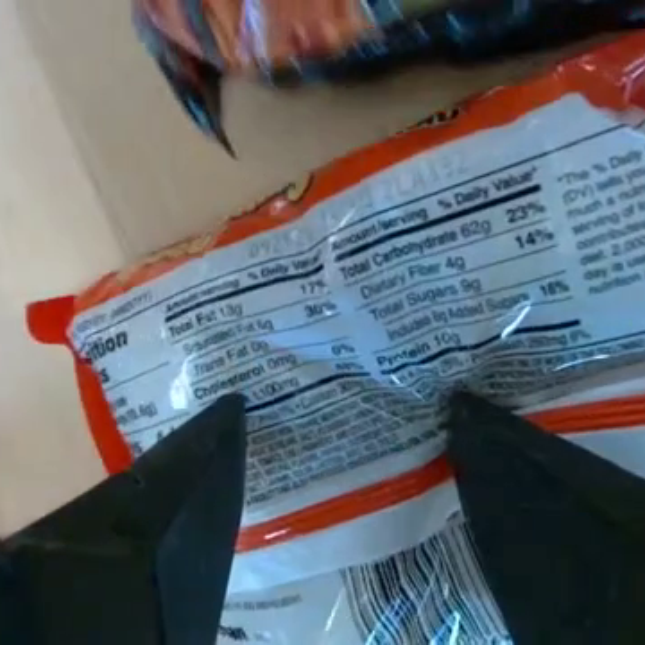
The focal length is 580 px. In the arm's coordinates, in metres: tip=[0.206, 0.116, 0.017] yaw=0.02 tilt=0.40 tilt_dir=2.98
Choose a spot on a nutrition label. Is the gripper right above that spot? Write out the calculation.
Nutrition label: pixel (447, 305)
Going straight down, the gripper lands at: (356, 420)
Error right in the image ~ 0.015 m
Error up in the image ~ 0.024 m
Image right, in the arm's axes = (cos(yaw), sin(yaw)) = (cos(0.02), sin(0.02)) = (1.000, 0.020)
Image up, in the arm's axes = (-sin(yaw), cos(yaw)) = (-0.020, 1.000)
Move = error right * image right + error up * image up = 0.015 * (1.000, 0.020) + 0.024 * (-0.020, 1.000) = (0.015, 0.024) m
Goal = tip + move = (0.206, 0.116) + (0.015, 0.024) = (0.221, 0.140) m
Distance to move = sqrt(0.015**2 + 0.024**2) = 0.028 m
Lined up (within 0.02 m)? 0.028 >= 0.02, so no
